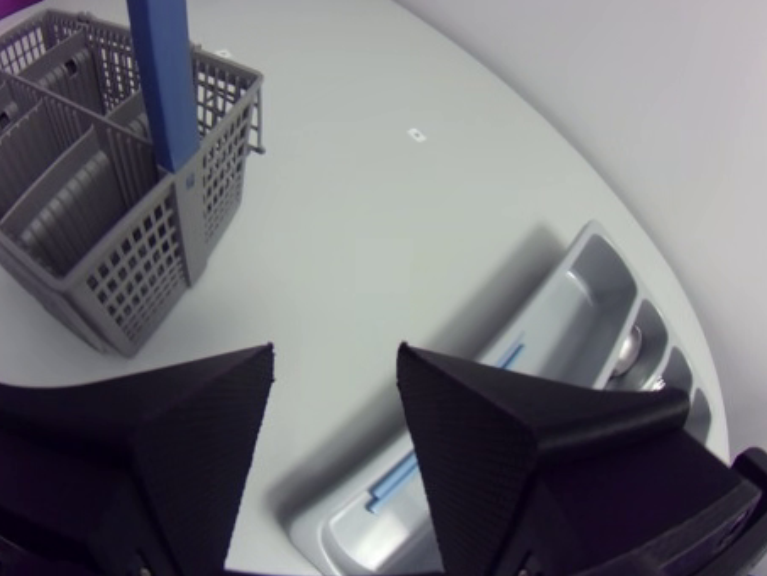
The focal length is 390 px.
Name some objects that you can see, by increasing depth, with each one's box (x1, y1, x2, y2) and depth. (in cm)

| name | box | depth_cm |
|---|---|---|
| metal spoon | [611, 325, 643, 378] | 28.7 |
| gray cutlery tray | [288, 222, 711, 576] | 30.7 |

